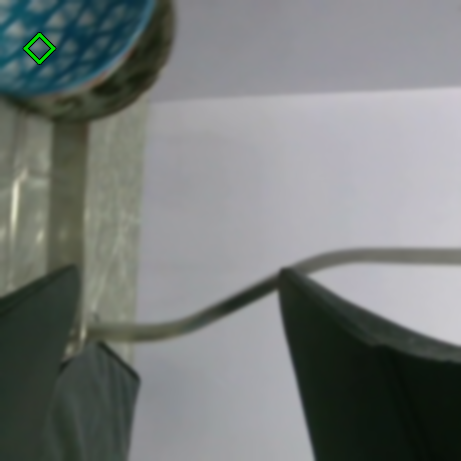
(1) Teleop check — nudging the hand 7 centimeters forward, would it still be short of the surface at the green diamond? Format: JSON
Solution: {"estimate": true}
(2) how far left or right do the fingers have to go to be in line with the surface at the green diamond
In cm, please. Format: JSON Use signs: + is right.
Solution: {"right_cm": -7.1}
